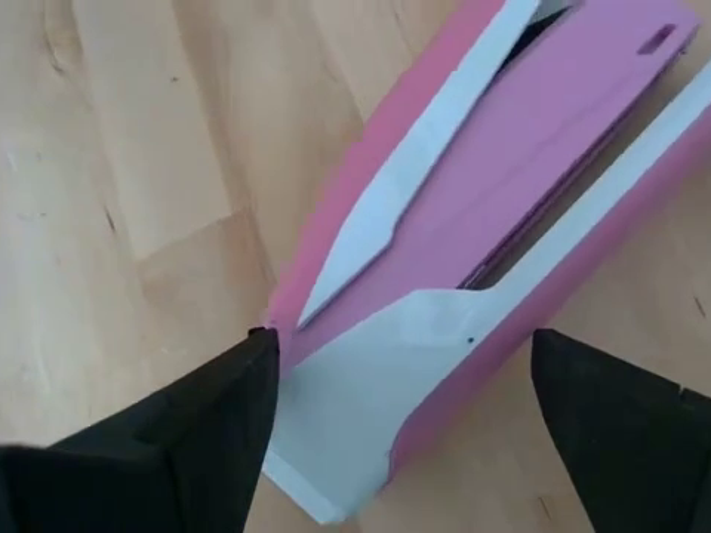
1. Roughly how far is pixel <179, 252> from pixel <236, 444> in the actual scene, in cm?
Estimated: 10.1 cm.
2. Roughly how far is pixel <194, 94> from pixel <243, 108> in the actual scene, in cm?
Estimated: 2.2 cm.
3. Roughly how far is pixel <111, 428> from pixel <602, 110> in the actual scene, in cm?
Estimated: 11.7 cm.
4. Say the depth of pixel <179, 252>. Use cm.
Its depth is about 16.5 cm.
5. So how far away from us is pixel <602, 110> in this picture, in cm?
Around 11.1 cm.
6. How much deeper does pixel <342, 39> sit in the image than pixel <111, 428>, in cm?
by 10.5 cm
7. Between pixel <236, 444> and pixel <194, 94>, which is further from where the shot was taken?
The farther one is pixel <194, 94>.
8. Is pixel <243, 108> less than 30 cm away from where the picture was taken? Yes or no?
Yes.
